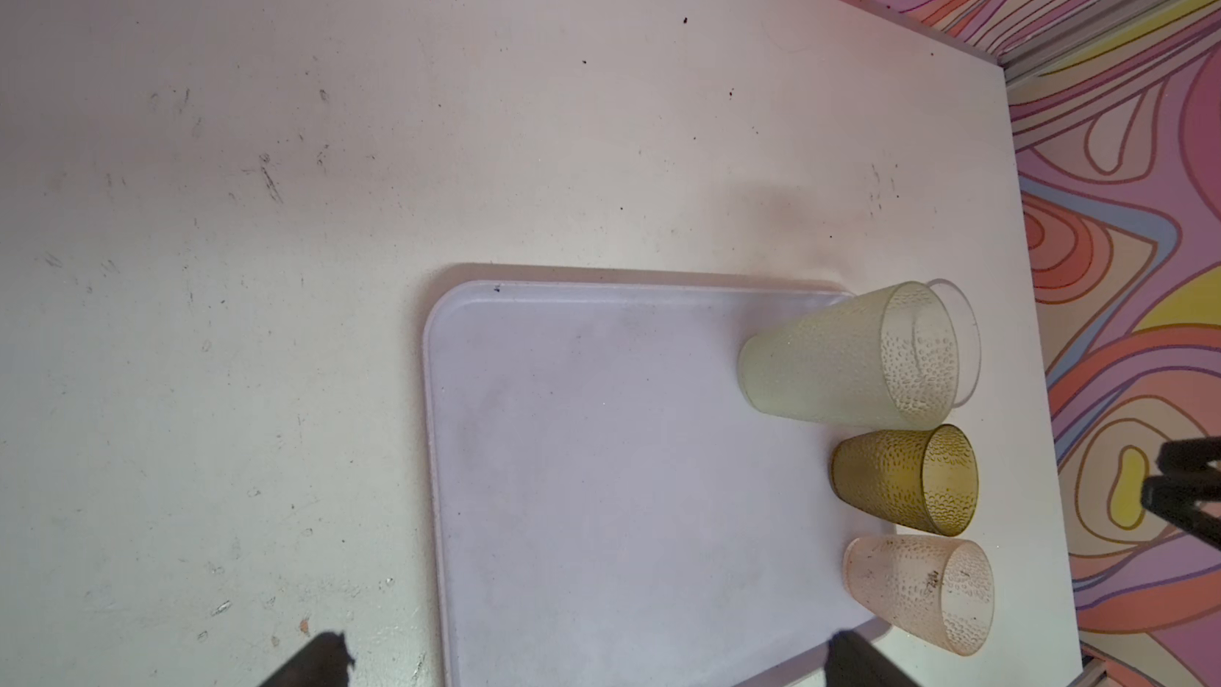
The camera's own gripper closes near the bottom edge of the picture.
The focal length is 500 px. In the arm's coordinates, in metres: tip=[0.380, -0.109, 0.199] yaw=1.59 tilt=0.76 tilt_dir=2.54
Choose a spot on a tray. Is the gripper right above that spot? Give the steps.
Tray: at (643, 524)
Going straight down, the gripper lands at: (414, 532)
Gap right in the image ≈ 0.141 m
Gap up in the image ≈ -0.006 m
Image right, in the arm's axes = (cos(yaw), sin(yaw)) = (cos(1.59), sin(1.59)) = (-0.019, 1.000)
Image up, in the arm's axes = (-sin(yaw), cos(yaw)) = (-1.000, -0.019)
Move = gap right · image right + gap up · image up = 0.141 · (-0.019, 1.000) + (-0.006) · (-1.000, -0.019) = (0.003, 0.141) m
Target = tip + move = (0.380, -0.109) + (0.003, 0.141) = (0.383, 0.032) m
Distance to move = √(0.003² + 0.141²) = 0.141 m
Lined up (within 0.02 m)? 0.141 ≥ 0.02, so no
